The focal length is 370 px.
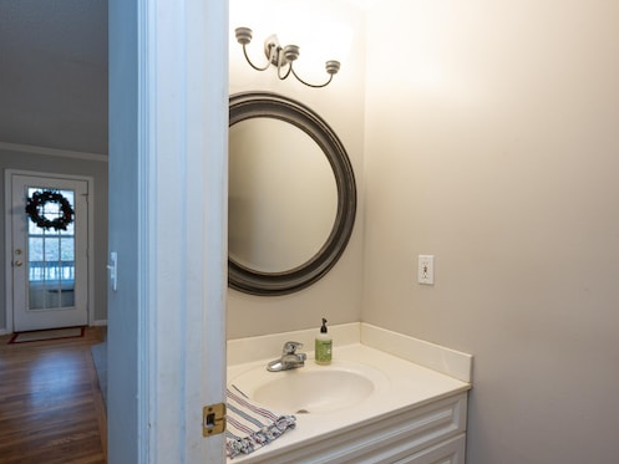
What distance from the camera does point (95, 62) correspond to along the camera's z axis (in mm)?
2171

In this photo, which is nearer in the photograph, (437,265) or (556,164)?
(556,164)

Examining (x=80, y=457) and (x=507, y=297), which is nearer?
(x=507, y=297)

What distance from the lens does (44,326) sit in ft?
14.0

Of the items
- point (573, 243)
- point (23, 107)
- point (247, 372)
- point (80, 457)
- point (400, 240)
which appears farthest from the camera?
point (23, 107)

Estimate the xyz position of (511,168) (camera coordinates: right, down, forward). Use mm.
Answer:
(615, -195, 1162)

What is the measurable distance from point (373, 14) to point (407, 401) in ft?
5.05

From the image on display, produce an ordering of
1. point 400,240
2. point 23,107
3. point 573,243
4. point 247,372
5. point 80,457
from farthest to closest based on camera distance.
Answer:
point 23,107 > point 80,457 > point 400,240 > point 247,372 > point 573,243

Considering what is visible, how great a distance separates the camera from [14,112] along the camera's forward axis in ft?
9.77

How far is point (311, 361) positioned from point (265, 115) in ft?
3.13

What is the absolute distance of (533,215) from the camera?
43.7 inches

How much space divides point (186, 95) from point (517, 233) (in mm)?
1030

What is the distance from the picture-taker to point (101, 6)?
5.47 ft

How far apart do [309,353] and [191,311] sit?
1.00 meters

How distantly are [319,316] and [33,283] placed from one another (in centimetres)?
427

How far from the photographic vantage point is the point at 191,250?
0.57 metres

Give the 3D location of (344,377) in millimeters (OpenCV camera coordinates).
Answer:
(124, 533, 1361)

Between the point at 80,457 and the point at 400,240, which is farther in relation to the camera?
the point at 80,457

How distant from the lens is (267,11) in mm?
1358

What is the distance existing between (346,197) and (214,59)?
1.06 metres

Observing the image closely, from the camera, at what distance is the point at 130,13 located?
684 mm

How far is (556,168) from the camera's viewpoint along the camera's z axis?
1064mm

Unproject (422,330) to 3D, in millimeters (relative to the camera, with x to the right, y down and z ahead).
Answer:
(424, 371, 1419)
